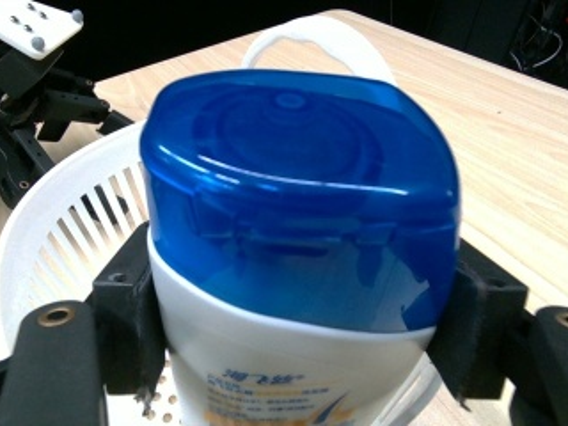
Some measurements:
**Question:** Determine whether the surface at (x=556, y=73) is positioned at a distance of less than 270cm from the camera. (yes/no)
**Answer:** Yes

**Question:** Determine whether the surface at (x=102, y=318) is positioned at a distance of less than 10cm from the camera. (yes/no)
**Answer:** Yes

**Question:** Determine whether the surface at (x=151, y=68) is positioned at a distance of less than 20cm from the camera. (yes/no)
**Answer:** No

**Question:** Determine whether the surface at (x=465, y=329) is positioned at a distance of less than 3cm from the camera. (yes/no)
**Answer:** No

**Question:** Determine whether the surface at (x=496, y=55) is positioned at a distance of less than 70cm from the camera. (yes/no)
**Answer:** No

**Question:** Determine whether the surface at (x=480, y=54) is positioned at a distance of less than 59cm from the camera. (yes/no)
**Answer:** No

